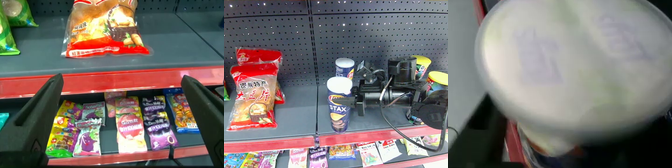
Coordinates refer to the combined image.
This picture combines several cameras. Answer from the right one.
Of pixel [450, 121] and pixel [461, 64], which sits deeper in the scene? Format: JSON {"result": "pixel [461, 64]"}
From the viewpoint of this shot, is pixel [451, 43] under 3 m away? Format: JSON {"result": true}
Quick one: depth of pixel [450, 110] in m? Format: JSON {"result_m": 1.33}
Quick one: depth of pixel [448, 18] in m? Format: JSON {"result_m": 1.86}
